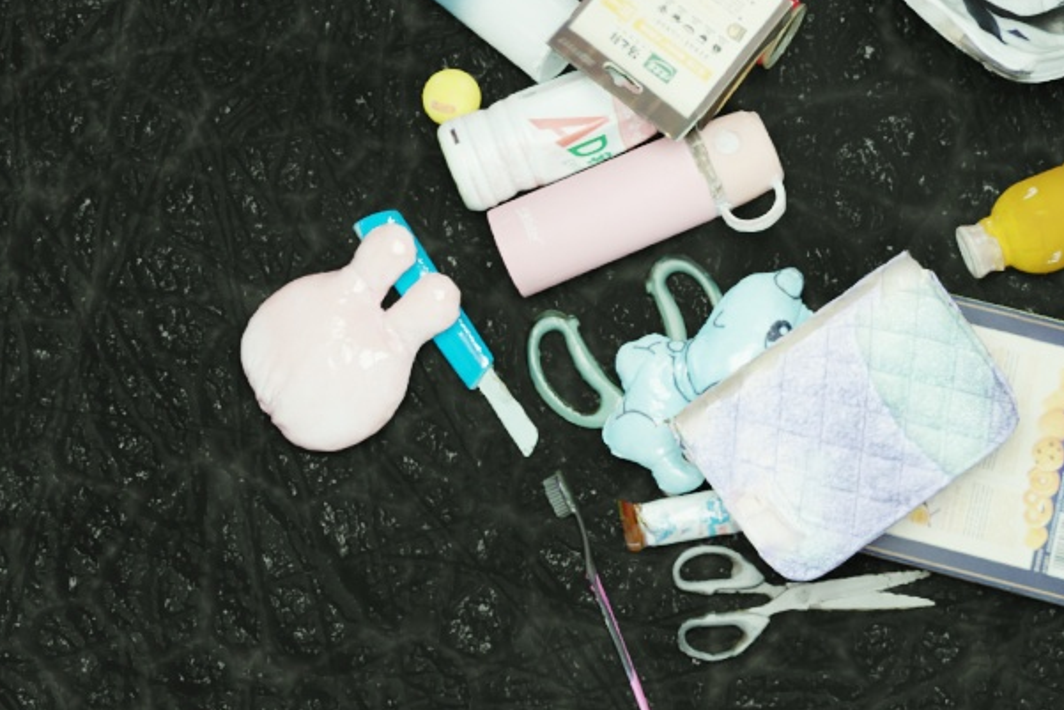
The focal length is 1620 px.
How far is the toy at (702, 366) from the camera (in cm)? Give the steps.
Edge pixels: (796, 268), (658, 487)
Actual span across the line of sight ≈ 17.3 cm
Apparent span = √((796 − 658)² + (487 − 268)²) = 259 px
Depth = focal length × actual span / apparent span = 1620 × 17.3 / 259 = 108.2 cm
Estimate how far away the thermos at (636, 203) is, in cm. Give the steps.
Edge pixels: (503, 263), (780, 158)
Actual span across the line of sight ≈ 20.3 cm
Apparent span = √((780 − 503)² + (263 − 158)²) = 296 px
Depth = focal length × actual span / apparent span = 1620 × 20.3 / 296 = 111.1 cm
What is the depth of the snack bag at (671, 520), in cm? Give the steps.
Edge pixels: (622, 528), (727, 510)
Actual span across the line of sight ≈ 7.1 cm
Apparent span = √((727 − 622)² + (528 − 510)²) = 107 px
Depth = focal length × actual span / apparent span = 1620 × 7.1 / 107 = 107.5 cm
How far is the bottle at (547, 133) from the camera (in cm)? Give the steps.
Edge pixels: (459, 192), (643, 117)
Actual span across the line of sight ≈ 13.8 cm
Apparent span = √((643 − 459)² + (192 − 117)²) = 199 px
Depth = focal length × actual span / apparent span = 1620 × 13.8 / 199 = 112.3 cm
